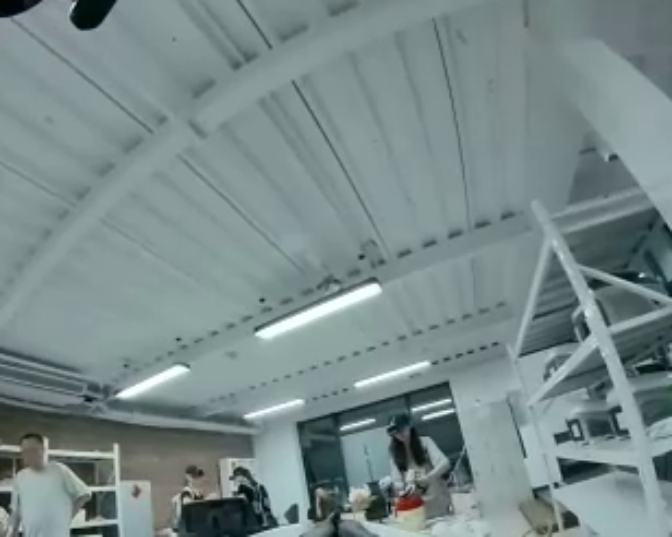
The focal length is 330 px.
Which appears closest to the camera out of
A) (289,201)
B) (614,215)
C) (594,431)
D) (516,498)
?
(614,215)

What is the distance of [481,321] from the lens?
4.325 metres

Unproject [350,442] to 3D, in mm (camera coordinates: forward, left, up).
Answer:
(4764, -227, -2768)

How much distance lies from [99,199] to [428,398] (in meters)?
5.192

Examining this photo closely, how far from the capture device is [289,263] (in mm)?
2808

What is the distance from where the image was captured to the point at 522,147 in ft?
7.081

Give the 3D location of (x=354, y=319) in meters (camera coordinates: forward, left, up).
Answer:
(3.913, -0.223, -0.606)

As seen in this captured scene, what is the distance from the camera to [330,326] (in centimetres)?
395.0

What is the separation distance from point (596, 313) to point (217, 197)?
2.119 m

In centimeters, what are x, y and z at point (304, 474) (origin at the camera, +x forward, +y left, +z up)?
(459.6, 54.2, -330.6)

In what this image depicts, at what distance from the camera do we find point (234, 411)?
516.9cm

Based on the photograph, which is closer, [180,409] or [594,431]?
[594,431]

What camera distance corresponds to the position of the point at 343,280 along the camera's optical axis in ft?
10.301

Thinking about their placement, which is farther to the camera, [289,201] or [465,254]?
[465,254]

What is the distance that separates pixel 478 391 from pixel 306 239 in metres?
4.497

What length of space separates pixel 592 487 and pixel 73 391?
216.83 inches

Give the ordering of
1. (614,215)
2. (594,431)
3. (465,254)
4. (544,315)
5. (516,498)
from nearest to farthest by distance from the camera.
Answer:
(614,215) → (594,431) → (544,315) → (465,254) → (516,498)

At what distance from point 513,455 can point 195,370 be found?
519.4 cm

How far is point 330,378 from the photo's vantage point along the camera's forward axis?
4.912 metres

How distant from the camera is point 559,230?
1.168 metres

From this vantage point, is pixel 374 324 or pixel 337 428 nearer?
pixel 374 324

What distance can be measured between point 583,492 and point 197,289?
11.754 ft

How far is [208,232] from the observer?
236.1 centimetres
